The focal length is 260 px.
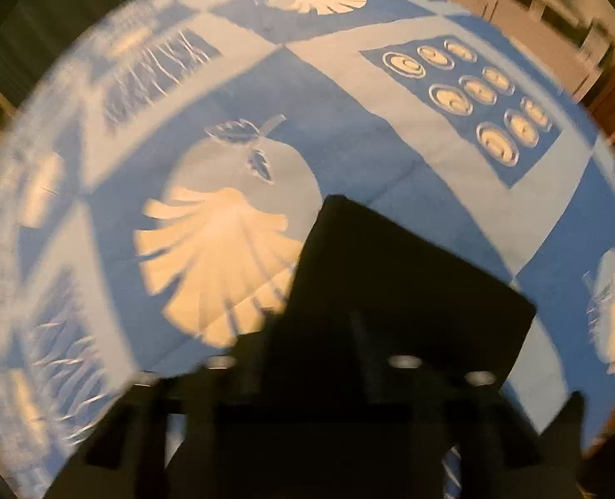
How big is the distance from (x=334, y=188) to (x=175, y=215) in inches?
4.67

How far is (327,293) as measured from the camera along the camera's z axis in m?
0.147

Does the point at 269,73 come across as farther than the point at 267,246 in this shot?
Yes

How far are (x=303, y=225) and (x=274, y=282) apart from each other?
1.55 inches

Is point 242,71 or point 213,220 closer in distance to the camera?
point 213,220

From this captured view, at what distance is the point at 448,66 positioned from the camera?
18.4 cm

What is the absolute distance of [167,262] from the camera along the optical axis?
0.167 m

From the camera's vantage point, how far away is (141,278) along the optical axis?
16.7 centimetres

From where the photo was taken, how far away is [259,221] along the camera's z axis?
0.165m

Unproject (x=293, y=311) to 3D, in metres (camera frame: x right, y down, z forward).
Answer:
(-0.008, 0.037, 0.148)

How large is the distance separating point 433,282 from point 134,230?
0.226m

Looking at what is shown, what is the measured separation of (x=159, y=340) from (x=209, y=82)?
24.1cm

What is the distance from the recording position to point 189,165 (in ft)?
0.602

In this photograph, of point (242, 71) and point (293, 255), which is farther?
point (242, 71)

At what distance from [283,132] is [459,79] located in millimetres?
185

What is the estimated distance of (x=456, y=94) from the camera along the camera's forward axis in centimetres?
17.4

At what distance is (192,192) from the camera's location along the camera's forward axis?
0.177m

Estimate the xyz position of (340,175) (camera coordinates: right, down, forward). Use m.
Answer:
(0.022, -0.049, 0.166)

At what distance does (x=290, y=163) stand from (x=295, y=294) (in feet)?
0.293

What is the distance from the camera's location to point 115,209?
0.187m

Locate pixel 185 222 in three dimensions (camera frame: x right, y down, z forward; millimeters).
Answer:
(-89, -20, 172)
